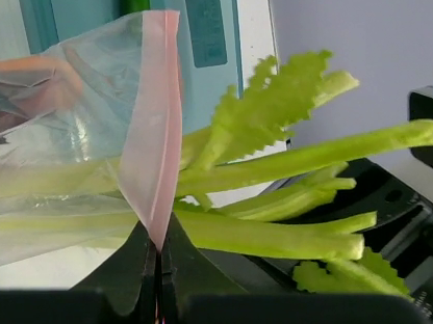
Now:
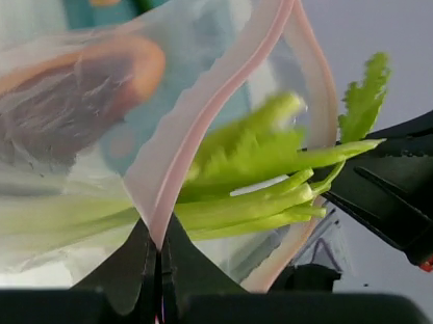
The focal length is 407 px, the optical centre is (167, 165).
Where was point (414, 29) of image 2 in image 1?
[430, 10]
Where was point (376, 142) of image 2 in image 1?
moved
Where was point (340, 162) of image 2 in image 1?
out of view
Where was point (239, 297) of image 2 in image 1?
on the gripper
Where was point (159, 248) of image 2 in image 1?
on the gripper
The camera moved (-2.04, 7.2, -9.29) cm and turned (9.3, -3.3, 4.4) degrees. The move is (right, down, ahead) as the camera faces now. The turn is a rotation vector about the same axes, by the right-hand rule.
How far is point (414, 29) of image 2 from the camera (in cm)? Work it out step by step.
Match in image 1: (430, 10)
Lens distortion: too large to triangulate
Estimated depth: about 68.3 cm
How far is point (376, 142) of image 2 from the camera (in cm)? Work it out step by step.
Match in image 1: it moved, so can't triangulate
Estimated depth: about 20.5 cm
